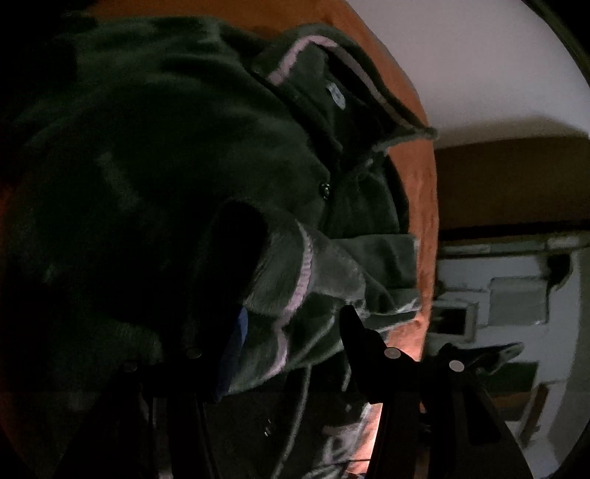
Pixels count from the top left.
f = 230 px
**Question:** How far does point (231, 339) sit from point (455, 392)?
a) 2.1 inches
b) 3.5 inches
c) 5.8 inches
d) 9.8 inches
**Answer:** b) 3.5 inches

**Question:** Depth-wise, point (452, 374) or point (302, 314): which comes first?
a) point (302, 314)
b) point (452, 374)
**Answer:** b) point (452, 374)

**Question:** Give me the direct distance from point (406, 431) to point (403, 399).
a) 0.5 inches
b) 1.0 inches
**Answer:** a) 0.5 inches

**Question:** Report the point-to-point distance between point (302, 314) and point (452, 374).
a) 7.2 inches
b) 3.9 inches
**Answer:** b) 3.9 inches

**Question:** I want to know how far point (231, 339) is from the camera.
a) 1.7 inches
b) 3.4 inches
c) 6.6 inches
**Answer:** b) 3.4 inches

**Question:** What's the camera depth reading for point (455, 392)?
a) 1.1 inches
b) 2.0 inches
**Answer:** b) 2.0 inches

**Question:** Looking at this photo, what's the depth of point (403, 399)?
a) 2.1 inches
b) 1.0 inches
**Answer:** a) 2.1 inches

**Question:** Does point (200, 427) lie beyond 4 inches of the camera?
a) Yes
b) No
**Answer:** b) No

